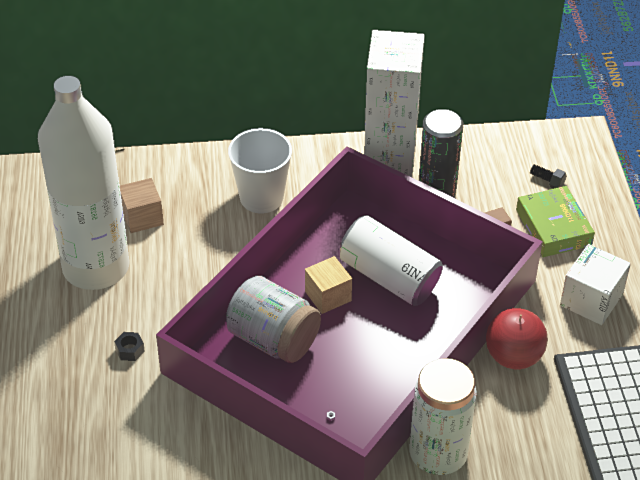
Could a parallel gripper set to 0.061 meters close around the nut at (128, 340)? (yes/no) Yes
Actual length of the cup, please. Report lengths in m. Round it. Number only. 0.1
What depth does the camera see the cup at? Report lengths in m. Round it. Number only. 2.0
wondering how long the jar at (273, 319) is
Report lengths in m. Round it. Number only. 0.1
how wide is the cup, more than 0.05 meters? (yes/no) Yes
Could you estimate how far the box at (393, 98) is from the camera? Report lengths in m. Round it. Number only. 1.9
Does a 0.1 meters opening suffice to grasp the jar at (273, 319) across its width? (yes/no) Yes
